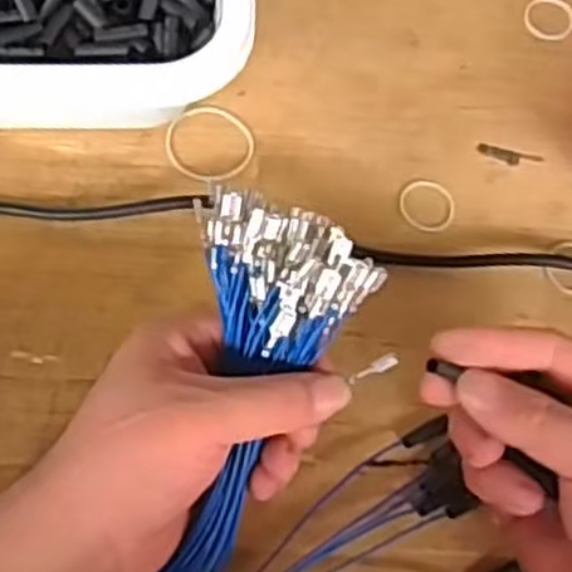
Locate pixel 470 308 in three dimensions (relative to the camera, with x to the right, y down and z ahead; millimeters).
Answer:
(93, 12, 500)

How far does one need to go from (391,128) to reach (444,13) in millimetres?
87

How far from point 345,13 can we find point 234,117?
0.096 m

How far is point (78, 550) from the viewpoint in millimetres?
362

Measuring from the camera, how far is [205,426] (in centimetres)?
36.3

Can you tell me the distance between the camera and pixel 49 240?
1.602 feet

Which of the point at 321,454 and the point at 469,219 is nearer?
the point at 321,454

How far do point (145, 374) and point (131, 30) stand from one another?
0.174 m

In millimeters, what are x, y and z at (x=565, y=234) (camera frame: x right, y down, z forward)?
(145, -27, 521)

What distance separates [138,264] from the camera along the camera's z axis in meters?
0.489

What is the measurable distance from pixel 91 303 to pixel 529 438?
0.222m

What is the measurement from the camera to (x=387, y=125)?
536 mm

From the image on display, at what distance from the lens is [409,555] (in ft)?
1.456

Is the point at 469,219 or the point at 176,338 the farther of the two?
the point at 469,219

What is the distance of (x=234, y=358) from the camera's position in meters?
0.393

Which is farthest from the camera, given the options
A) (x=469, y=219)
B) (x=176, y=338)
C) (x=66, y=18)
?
(x=469, y=219)

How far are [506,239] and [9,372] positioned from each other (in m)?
0.265

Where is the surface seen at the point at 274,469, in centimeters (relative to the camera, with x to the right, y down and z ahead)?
(-0.5, 7.5, 39.6)

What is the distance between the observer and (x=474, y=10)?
1.882 feet

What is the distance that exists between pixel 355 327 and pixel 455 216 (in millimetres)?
85

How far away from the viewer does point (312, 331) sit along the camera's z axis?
386 millimetres

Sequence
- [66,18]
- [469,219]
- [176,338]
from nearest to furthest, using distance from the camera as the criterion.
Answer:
[176,338] < [66,18] < [469,219]
